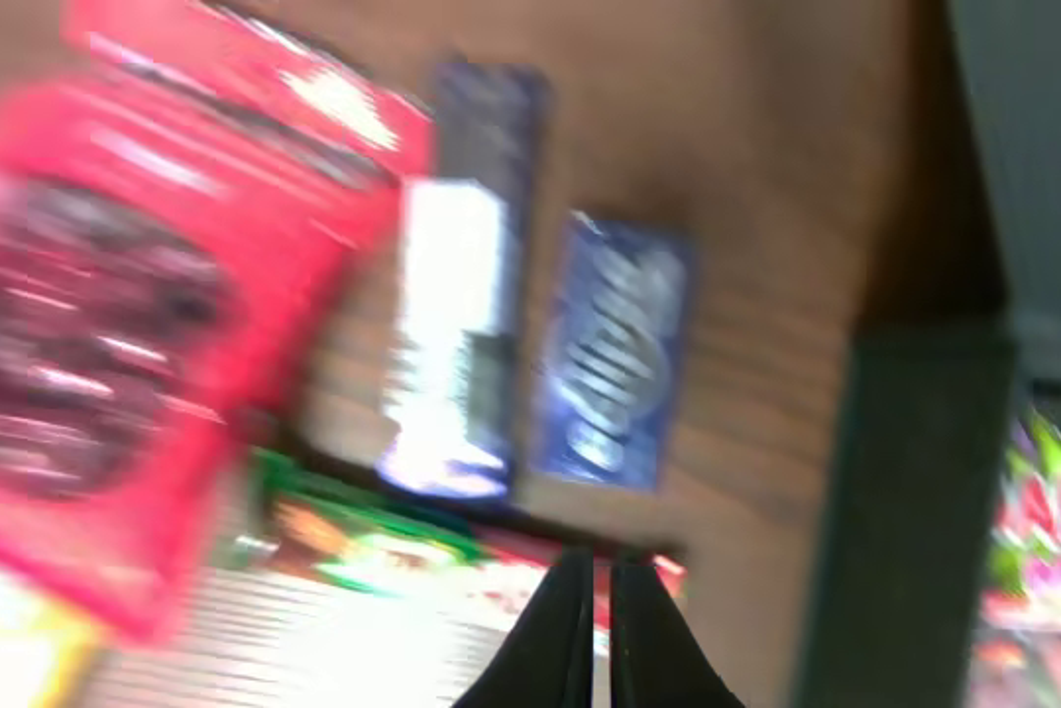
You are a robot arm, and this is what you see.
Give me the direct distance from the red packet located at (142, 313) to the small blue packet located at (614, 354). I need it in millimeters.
Roughly 124 millimeters.

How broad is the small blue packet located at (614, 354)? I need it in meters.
Maybe 0.040 meters.

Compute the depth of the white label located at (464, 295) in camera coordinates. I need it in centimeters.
The depth is 18.7 centimeters.

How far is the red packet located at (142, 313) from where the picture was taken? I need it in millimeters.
I'd estimate 161 millimeters.

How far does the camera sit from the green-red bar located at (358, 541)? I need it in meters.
0.188 meters.

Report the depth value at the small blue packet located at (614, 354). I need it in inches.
Roughly 7.4 inches.

